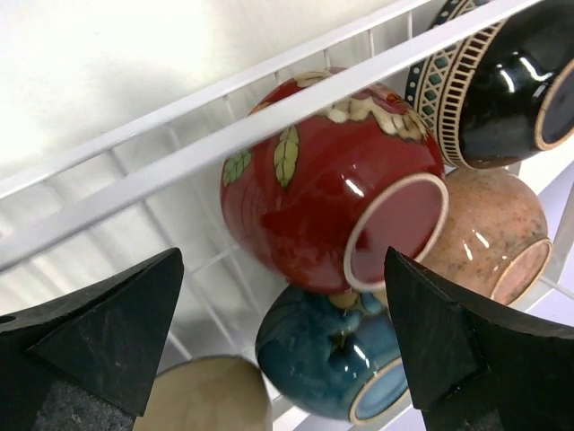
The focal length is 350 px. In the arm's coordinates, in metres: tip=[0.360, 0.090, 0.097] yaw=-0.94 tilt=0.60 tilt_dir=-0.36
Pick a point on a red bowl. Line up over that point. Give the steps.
Red bowl: at (345, 186)
Spot straight below the gripper: (279, 255)
Error right in the image ≈ 0.021 m
Error up in the image ≈ 0.034 m
Image right, in the arm's axes = (cos(yaw), sin(yaw)) = (cos(-0.94), sin(-0.94)) = (0.590, -0.808)
Image up, in the arm's axes = (-sin(yaw), cos(yaw)) = (0.808, 0.590)
Move = error right · image right + error up · image up = 0.021 · (0.590, -0.808) + 0.034 · (0.808, 0.590) = (0.040, 0.003) m
New position = tip + move = (0.360, 0.090) + (0.040, 0.003) = (0.400, 0.093) m
Length of the move = √(0.040² + 0.003²) = 0.040 m
Lined up before the move (within 0.02 m)? 0.040 ≥ 0.02, so no
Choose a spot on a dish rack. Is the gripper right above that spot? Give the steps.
Dish rack: at (94, 210)
Spot straight below the gripper: (279, 255)
Error right in the image ≈ -0.059 m
Error up in the image ≈ 0.048 m
Image right, in the arm's axes = (cos(yaw), sin(yaw)) = (cos(-0.94), sin(-0.94)) = (0.590, -0.808)
Image up, in the arm's axes = (-sin(yaw), cos(yaw)) = (0.808, 0.590)
Move = error right · image right + error up · image up = -0.059 · (0.590, -0.808) + 0.048 · (0.808, 0.590) = (0.004, 0.076) m
New position = tip + move = (0.360, 0.090) + (0.004, 0.076) = (0.364, 0.166) m
Length of the move = √(0.004² + 0.076²) = 0.076 m
Lined up (within 0.02 m)? 0.076 ≥ 0.02, so no
